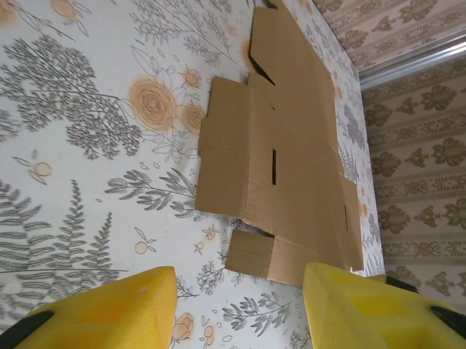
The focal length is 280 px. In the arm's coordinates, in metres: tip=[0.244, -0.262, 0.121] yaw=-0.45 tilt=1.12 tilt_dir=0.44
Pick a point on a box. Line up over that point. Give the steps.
Box: pixel (280, 145)
Going straight down, the gripper lands at: (89, 276)
Gap right in the image ≈ 0.169 m
Gap up in the image ≈ 0.129 m
Image right, in the arm's axes = (cos(yaw), sin(yaw)) = (cos(-0.45), sin(-0.45)) = (0.900, -0.435)
Image up, in the arm's axes = (-sin(yaw), cos(yaw)) = (0.435, 0.900)
Move = gap right × image right + gap up × image up = 0.169 × (0.900, -0.435) + 0.129 × (0.435, 0.900) = (0.208, 0.043) m
New position = tip + move = (0.244, -0.262) + (0.208, 0.043) = (0.452, -0.219) m
Length of the move = √(0.208² + 0.043²) = 0.212 m
Already lined up (within 0.02 m)? 0.212 ≥ 0.02, so no
